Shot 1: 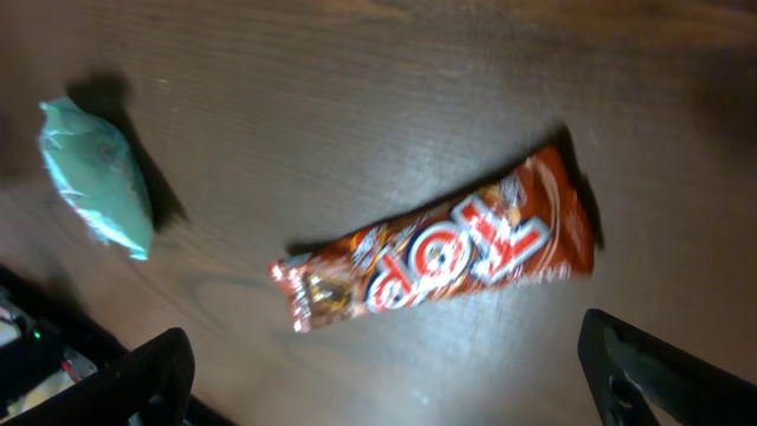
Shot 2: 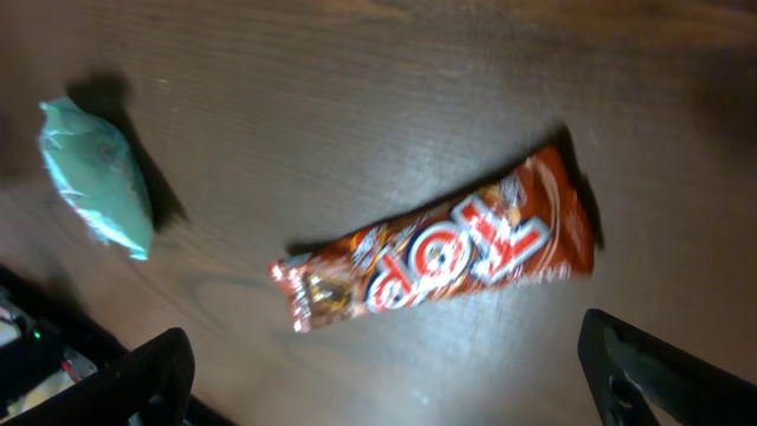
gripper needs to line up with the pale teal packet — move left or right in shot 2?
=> left
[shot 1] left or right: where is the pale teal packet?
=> left
